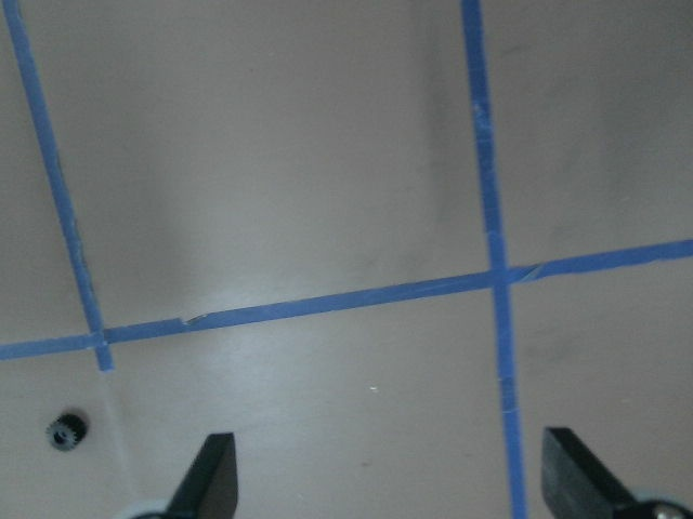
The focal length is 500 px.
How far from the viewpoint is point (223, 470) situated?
131mm

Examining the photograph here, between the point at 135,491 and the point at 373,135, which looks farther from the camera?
the point at 135,491

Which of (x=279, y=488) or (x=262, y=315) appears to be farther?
(x=279, y=488)

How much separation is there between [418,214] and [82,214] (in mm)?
197

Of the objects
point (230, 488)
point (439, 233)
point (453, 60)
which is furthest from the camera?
point (439, 233)

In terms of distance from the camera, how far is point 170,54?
274mm

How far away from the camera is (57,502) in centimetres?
34.3

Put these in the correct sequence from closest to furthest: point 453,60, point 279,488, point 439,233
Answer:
point 453,60 < point 439,233 < point 279,488

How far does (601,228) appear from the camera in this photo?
0.281 meters

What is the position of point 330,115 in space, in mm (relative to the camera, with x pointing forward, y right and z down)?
(276, -10, -79)

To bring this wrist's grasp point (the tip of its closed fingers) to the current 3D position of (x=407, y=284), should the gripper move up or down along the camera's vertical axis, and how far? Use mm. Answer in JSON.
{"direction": "up", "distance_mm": 43}

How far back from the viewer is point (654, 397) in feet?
0.989

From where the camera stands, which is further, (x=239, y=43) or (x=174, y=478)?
(x=174, y=478)

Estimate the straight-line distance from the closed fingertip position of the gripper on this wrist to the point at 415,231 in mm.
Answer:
150

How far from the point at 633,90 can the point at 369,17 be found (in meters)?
0.144

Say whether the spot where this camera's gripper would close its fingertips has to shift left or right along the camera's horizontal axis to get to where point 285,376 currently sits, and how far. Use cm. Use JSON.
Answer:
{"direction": "left", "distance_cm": 5.1}

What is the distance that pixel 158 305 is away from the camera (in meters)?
0.307

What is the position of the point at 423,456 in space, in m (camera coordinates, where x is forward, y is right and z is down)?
(0.319, 0.048, 0.125)

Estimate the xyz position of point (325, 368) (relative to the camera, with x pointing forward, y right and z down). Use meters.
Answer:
(0.309, -0.014, 0.067)

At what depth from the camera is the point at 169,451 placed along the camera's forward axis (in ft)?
1.078

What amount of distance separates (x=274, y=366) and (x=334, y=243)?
0.086 m

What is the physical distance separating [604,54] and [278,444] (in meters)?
0.294

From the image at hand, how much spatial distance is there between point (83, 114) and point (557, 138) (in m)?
0.263

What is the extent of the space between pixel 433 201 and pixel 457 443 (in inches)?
6.03

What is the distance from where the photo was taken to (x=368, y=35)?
0.873 ft

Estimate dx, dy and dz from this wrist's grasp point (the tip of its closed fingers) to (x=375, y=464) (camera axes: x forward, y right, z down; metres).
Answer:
(0.162, 0.005, 0.074)

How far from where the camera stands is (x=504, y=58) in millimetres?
265
